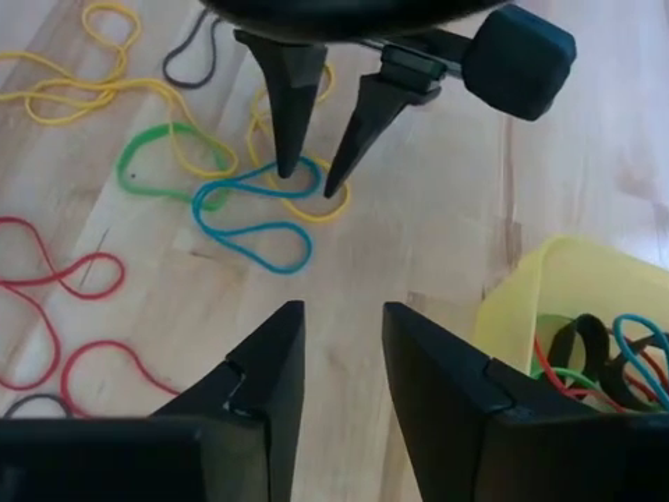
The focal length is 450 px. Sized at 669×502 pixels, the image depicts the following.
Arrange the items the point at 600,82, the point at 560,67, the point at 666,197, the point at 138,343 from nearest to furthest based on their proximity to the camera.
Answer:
the point at 560,67 → the point at 138,343 → the point at 666,197 → the point at 600,82

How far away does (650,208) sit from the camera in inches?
12.49

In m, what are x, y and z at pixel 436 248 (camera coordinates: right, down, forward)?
(0.060, -0.001, 0.270)

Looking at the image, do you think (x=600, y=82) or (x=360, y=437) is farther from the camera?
(x=600, y=82)

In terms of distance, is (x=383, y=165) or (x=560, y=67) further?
(x=383, y=165)

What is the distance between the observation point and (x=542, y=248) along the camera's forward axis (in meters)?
0.206

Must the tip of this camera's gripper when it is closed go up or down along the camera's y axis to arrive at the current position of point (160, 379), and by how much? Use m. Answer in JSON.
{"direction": "down", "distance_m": 0.043}

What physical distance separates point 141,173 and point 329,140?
0.113 meters

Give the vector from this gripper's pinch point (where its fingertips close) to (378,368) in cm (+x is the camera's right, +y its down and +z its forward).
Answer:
(1.7, 4.2, 12.6)

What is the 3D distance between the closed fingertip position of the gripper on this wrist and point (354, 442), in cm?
13.3

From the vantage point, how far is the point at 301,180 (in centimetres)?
26.7

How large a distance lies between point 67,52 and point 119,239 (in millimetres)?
130

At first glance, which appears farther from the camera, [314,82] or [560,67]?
[314,82]

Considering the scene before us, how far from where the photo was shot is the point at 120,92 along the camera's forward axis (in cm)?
26.3

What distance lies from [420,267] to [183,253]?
0.131m

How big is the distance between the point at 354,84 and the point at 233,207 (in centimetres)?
12.3

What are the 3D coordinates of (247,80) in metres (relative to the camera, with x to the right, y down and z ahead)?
(-0.056, -0.109, 0.286)

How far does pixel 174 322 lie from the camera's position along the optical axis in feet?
0.727

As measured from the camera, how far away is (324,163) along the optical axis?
0.274 meters

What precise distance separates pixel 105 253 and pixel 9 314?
51mm

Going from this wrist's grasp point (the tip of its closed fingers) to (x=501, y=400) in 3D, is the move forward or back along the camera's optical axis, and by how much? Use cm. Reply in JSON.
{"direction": "back", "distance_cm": 4.4}

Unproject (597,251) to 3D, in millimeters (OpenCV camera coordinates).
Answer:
(121, 0, 215)

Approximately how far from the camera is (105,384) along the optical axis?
0.671ft

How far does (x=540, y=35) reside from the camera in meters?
0.171

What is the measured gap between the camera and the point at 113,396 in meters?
0.203

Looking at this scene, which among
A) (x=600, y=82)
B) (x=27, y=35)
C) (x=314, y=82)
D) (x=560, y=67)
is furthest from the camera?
(x=600, y=82)

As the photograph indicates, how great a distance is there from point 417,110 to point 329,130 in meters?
0.065
